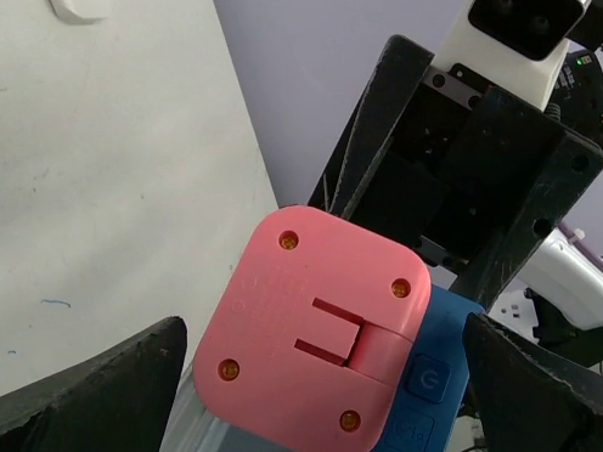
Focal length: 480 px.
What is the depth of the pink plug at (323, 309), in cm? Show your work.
Real size ≈ 6.4 cm
Edge pixels: (269, 439), (358, 227)
Apparent size = sqrt((358 - 269)^2 + (439 - 227)^2) = 230 px
Distance = focal length * real size / apparent size = 480 * 6.4 / 230 = 13.4 cm
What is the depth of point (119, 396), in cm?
10.2
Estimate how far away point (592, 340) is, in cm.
48.3
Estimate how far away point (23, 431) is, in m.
0.072
